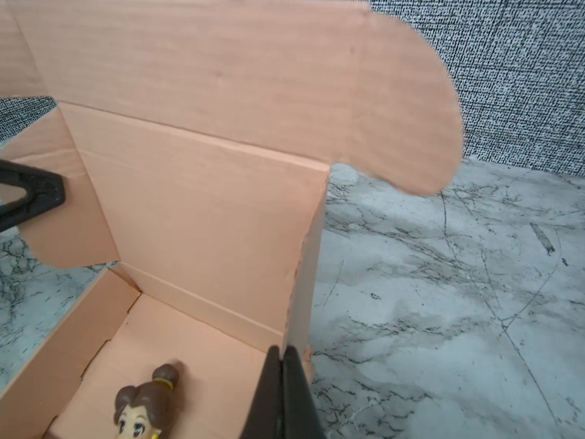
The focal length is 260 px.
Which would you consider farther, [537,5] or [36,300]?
[537,5]

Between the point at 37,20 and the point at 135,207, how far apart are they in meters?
0.086

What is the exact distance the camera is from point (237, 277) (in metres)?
0.158

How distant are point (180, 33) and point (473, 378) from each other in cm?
26.0

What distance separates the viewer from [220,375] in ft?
0.636

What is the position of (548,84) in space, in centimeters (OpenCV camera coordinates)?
(32.9, -16.1, 34.2)

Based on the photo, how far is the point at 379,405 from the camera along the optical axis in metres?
0.184

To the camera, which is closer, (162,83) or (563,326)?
(162,83)

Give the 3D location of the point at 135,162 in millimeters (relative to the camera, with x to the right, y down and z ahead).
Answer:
(-80, -27, 131)

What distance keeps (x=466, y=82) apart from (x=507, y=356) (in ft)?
1.097

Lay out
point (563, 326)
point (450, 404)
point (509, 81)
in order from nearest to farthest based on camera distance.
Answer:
point (450, 404) → point (563, 326) → point (509, 81)

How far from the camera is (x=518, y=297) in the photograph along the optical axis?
9.43 inches

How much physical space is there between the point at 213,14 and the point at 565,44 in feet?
1.462

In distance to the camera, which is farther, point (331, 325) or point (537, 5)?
point (537, 5)

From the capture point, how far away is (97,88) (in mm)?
111

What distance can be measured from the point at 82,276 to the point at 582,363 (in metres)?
0.439

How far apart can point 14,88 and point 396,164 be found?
0.570 ft

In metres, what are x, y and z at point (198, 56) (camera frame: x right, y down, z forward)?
(-0.032, -0.052, 0.087)

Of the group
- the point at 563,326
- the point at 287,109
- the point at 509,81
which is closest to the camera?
the point at 287,109

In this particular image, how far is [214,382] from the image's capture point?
191 mm

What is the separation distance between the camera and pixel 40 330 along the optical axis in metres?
0.222

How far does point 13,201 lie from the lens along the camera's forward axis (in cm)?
12.6

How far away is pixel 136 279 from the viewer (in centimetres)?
21.3
